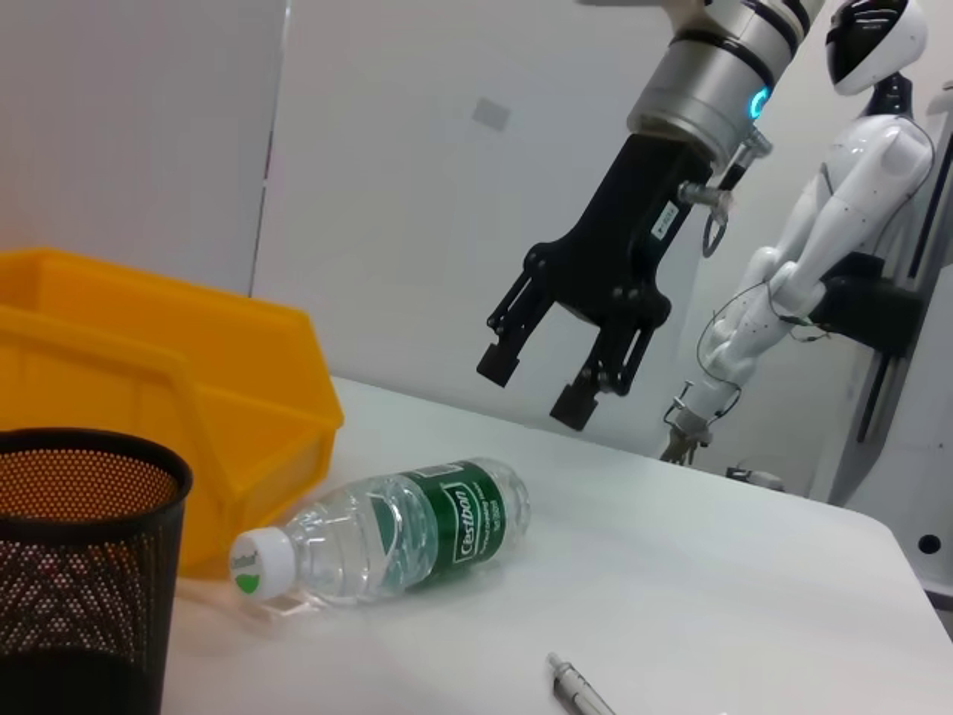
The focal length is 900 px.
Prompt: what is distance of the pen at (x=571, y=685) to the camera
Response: Approximately 418 millimetres

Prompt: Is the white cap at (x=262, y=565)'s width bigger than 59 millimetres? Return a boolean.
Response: False

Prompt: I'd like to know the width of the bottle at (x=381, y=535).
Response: Approximately 59 millimetres

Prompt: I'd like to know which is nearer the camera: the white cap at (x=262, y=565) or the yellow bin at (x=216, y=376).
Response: The white cap

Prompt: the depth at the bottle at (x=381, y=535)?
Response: Approximately 453 millimetres

